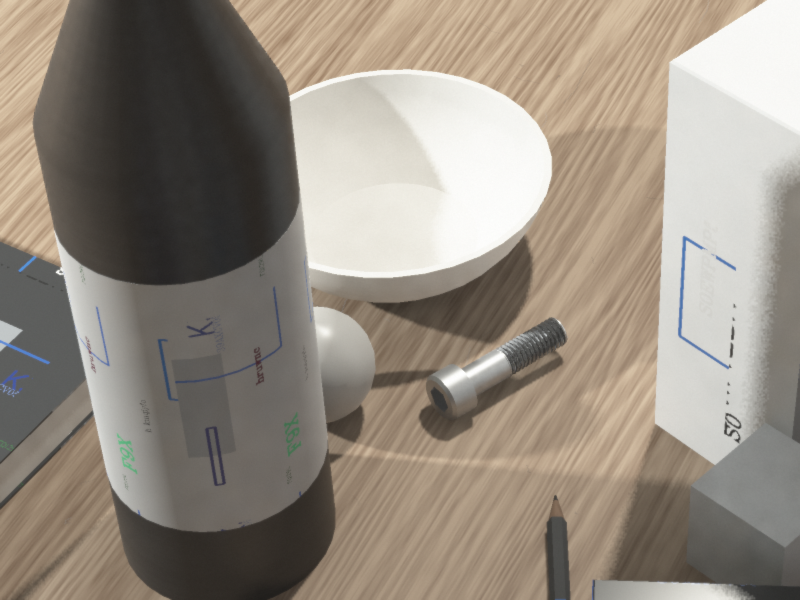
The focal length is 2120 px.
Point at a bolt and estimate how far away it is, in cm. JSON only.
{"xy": [491, 369], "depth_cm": 78.4}
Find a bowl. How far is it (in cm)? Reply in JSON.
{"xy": [413, 181], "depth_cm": 87.9}
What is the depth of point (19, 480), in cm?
77.1
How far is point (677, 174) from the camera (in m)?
0.692
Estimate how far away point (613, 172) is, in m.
0.884
